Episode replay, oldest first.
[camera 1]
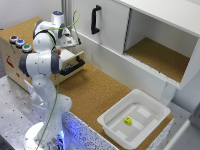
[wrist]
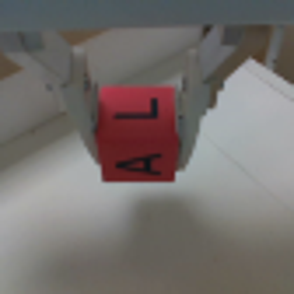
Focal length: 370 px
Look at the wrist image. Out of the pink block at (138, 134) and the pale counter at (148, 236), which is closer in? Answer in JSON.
{"estimate": "pink block"}

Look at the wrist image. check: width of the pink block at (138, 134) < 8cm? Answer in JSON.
{"estimate": true}

